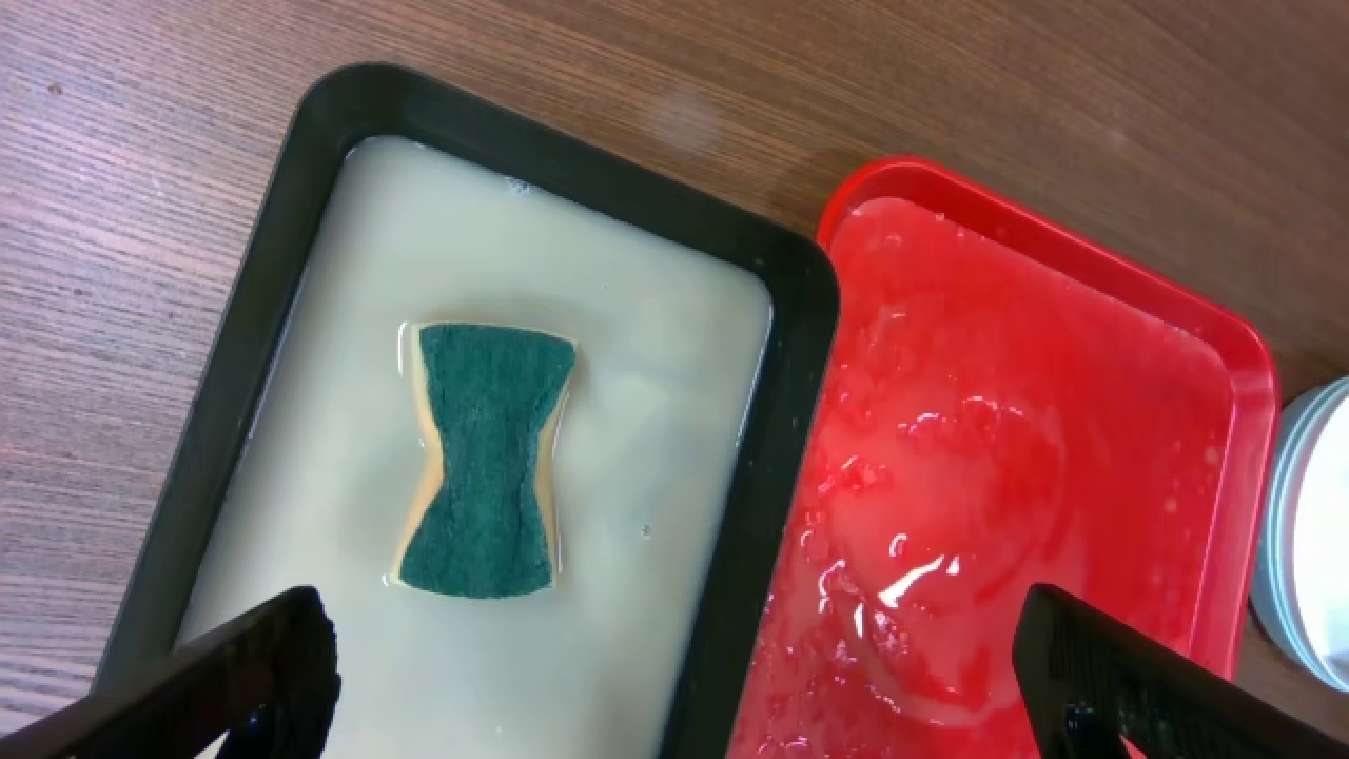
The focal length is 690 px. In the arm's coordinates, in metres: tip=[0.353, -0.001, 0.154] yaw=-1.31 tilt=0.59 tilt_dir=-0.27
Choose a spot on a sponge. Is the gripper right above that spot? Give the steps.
Sponge: pixel (490, 372)
Spot straight below the gripper: (537, 499)
Error right in the picture ~ -0.017 m
Error up in the picture ~ 0.042 m
Picture right, in the arm's axes = (cos(yaw), sin(yaw)) = (cos(-1.31), sin(-1.31)) = (0.258, -0.966)
Picture up, in the arm's axes = (-sin(yaw), cos(yaw)) = (0.966, 0.258)
Move = error right * picture right + error up * picture up = -0.017 * (0.258, -0.966) + 0.042 * (0.966, 0.258) = (0.036, 0.027) m
Target = tip + move = (0.353, -0.001) + (0.036, 0.027) = (0.389, 0.026) m
Length of the move = sqrt(0.036**2 + 0.027**2) = 0.045 m
Lined up (within 0.02 m)? 0.045 >= 0.02, so no
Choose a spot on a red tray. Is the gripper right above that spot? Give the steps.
Red tray: pixel (1042, 439)
Spot straight below the gripper: (537, 499)
Error right in the picture ~ 0.247 m
Error up in the picture ~ 0.017 m
Picture right, in the arm's axes = (cos(yaw), sin(yaw)) = (cos(-1.31), sin(-1.31)) = (0.258, -0.966)
Picture up, in the arm's axes = (-sin(yaw), cos(yaw)) = (0.966, 0.258)
Move = error right * picture right + error up * picture up = 0.247 * (0.258, -0.966) + 0.017 * (0.966, 0.258) = (0.080, -0.234) m
Target = tip + move = (0.353, -0.001) + (0.080, -0.234) = (0.433, -0.235) m
Length of the move = sqrt(0.080**2 + (-0.234)**2) = 0.247 m
Lined up (within 0.02 m)? 0.247 >= 0.02, so no
